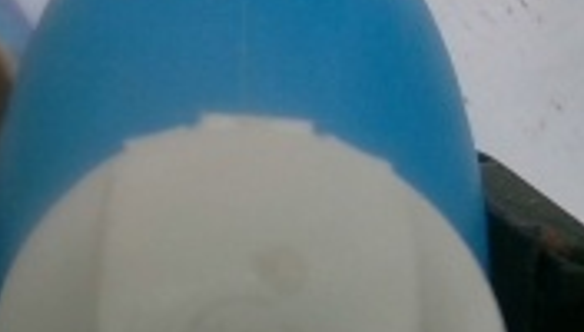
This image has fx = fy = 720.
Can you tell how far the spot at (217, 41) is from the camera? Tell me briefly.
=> From the viewpoint of this photo, the spot at (217, 41) is 7.2 centimetres away.
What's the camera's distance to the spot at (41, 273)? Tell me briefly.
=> From the lens, the spot at (41, 273) is about 6.0 centimetres away.
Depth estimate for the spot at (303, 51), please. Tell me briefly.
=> Measured from the camera, the spot at (303, 51) is 7.3 centimetres away.
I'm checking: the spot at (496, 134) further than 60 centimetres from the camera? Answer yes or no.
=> no
